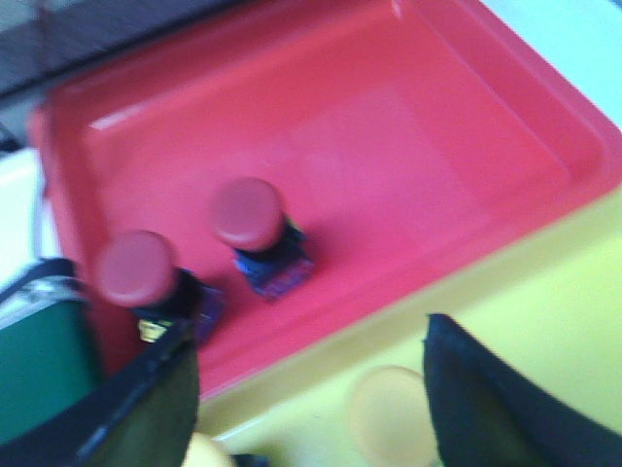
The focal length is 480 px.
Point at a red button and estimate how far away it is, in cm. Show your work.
Pixel: (247, 219)
Edge pixels: (211, 209), (284, 218)
Size in pixels = sqrt((284 - 211)^2 + (218 - 209)^2) = 74 px
Physical size: about 3.6 cm
Depth = focal length * physical size / size in pixels = 480 * 3.6 / 74 = 23.4 cm
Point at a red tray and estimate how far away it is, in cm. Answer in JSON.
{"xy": [415, 135], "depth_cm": 33.9}
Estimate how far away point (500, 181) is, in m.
0.31
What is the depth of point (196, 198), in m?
0.34
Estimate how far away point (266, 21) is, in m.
0.38
